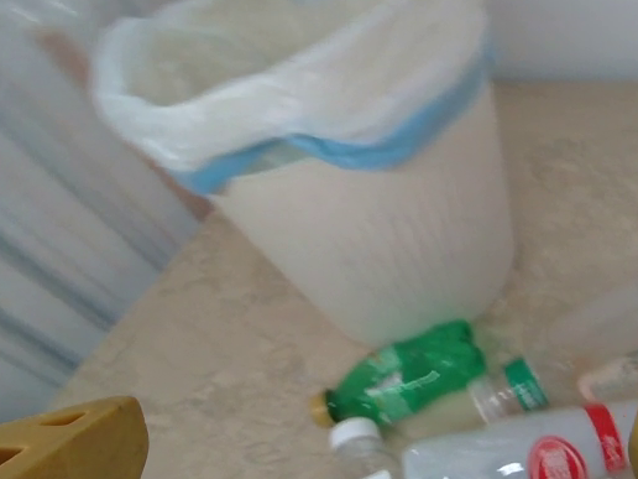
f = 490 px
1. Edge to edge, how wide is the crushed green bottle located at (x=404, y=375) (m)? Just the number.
0.063
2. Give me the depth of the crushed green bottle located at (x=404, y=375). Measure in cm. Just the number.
39.8
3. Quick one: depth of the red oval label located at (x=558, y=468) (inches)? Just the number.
12.2
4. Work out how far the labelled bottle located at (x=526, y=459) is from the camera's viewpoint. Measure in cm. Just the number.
31.7
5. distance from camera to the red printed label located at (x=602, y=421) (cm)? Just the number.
32.2
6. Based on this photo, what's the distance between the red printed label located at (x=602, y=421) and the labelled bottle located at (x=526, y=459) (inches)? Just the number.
2.3
